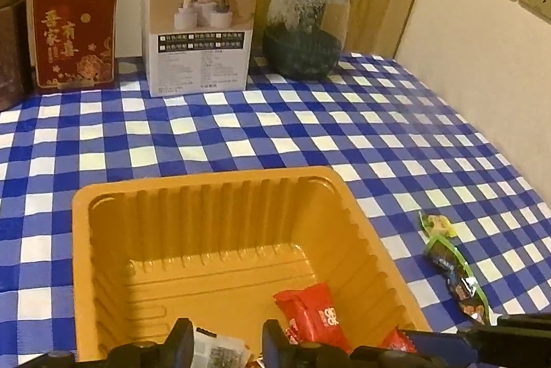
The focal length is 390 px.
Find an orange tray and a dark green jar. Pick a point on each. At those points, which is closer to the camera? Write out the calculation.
Orange tray: at (204, 247), depth ≈ 32.5 cm
Dark green jar: at (306, 30), depth ≈ 49.6 cm
Depths: 32.5 < 49.6
Closer: orange tray
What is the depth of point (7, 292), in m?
0.27
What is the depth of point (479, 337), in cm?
16.0
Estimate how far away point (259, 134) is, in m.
0.46
